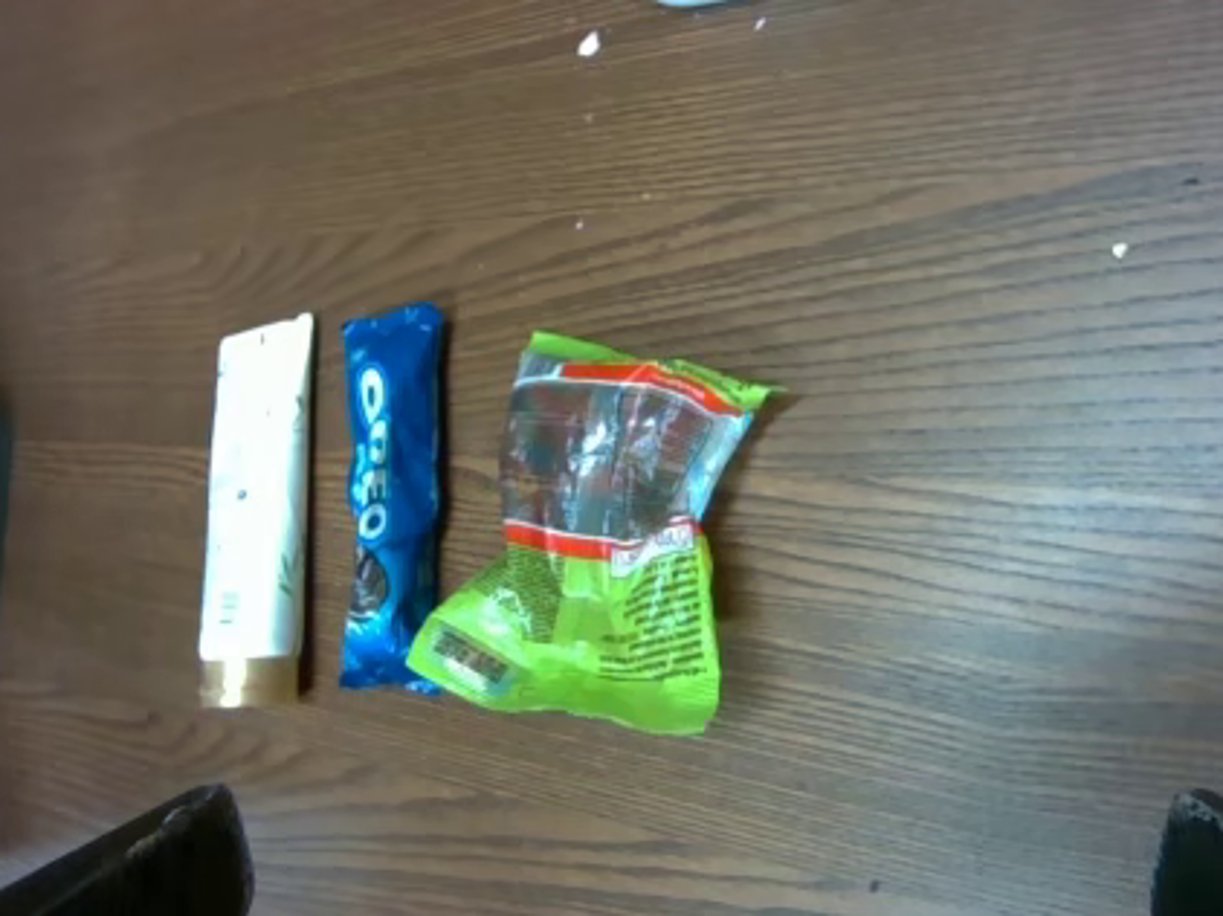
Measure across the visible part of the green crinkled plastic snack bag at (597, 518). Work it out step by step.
True size ~ 14.8 cm
Endpoints: (557, 708), (631, 359)
Size in the image = sqrt((631 - 557)**2 + (708 - 359)**2) = 357 px
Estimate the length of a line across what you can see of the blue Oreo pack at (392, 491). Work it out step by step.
True size ~ 18.6 cm
Endpoints: (391, 685), (394, 311)
Size in the image = sqrt((394 - 391)**2 + (685 - 311)**2) = 374 px
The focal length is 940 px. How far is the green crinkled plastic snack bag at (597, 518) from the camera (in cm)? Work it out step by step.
Distance = focal length * true size / size in the image = 940 * 14.8 / 357 = 39.0 cm
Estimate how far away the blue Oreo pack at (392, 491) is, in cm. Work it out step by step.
Distance = focal length * true size / size in the image = 940 * 18.6 / 374 = 46.7 cm
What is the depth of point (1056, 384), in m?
0.354
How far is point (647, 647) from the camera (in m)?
0.380
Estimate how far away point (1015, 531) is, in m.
0.358
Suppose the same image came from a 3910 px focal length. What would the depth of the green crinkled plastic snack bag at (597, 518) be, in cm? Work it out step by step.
Distance = focal length * true size / size in the image = 3910 * 14.8 / 357 = 162.1 cm
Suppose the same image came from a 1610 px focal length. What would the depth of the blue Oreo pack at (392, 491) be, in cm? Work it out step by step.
Distance = focal length * true size / size in the image = 1610 * 18.6 / 374 = 80.1 cm
